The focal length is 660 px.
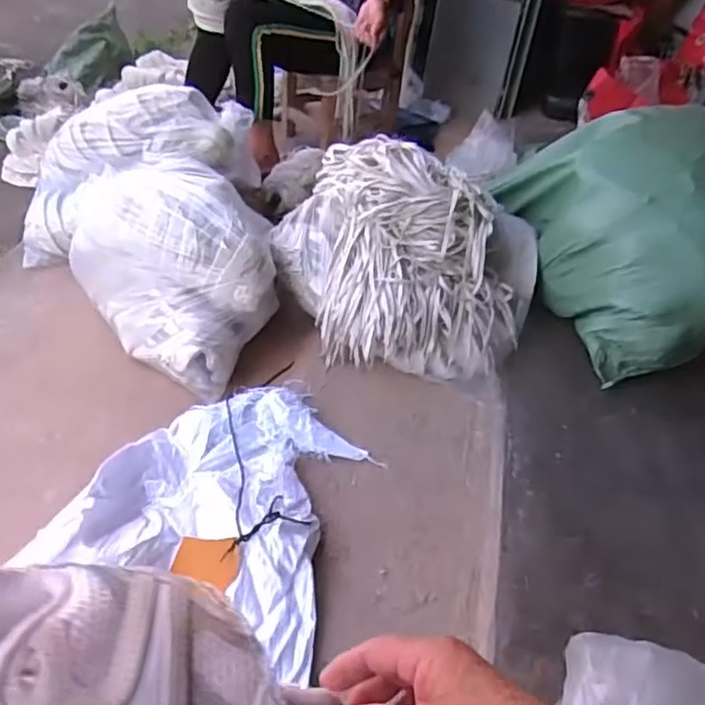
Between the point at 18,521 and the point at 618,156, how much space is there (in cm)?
128.1

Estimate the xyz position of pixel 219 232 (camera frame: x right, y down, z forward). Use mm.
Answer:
(-245, -222, 1211)

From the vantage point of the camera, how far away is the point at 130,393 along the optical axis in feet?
4.108

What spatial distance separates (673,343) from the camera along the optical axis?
50.37 inches

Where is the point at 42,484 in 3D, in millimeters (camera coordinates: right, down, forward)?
(-518, 221, 1096)

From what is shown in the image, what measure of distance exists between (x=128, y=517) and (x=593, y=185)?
104.4 cm

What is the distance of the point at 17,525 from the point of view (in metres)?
1.034

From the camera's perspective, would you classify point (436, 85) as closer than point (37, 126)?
No

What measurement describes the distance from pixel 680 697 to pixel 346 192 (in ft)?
3.309

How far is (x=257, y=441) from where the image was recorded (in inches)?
43.65

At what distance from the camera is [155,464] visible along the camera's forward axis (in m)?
1.081

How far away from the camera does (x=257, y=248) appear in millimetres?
1232

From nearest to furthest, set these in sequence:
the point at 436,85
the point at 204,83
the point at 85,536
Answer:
the point at 85,536
the point at 204,83
the point at 436,85

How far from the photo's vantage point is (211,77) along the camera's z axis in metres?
1.837

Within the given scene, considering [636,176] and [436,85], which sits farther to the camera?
[436,85]

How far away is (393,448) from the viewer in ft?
3.812

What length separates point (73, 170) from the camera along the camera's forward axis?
1.561 m

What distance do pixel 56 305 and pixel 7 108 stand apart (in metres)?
1.312

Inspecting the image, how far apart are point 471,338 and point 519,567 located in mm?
449

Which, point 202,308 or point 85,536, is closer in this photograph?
point 85,536

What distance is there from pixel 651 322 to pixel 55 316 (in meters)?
1.236

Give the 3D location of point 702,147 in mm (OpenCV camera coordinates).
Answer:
(689, -404, 1295)

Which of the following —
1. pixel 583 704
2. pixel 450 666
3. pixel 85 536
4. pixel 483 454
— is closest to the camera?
pixel 450 666
